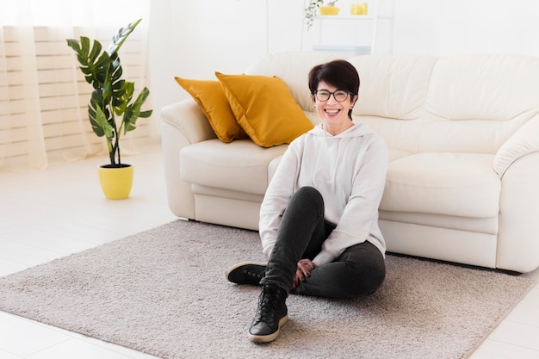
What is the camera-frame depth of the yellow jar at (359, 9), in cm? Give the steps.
Opposite edges: (350, 8), (367, 8)
True size across the view ≈ 12.7 cm
Size in the image = 367 - 350 = 17 px
Focal length ≈ 700 px
Distance = focal length · true size / size in the image = 700 · 12.7 / 17 = 522.9 cm
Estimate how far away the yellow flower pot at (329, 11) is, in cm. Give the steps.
Opposite edges: (319, 10), (338, 10)
True size across the view ≈ 14.7 cm
Size in the image = 338 - 319 = 19 px
Distance = focal length · true size / size in the image = 700 · 14.7 / 19 = 541.6 cm
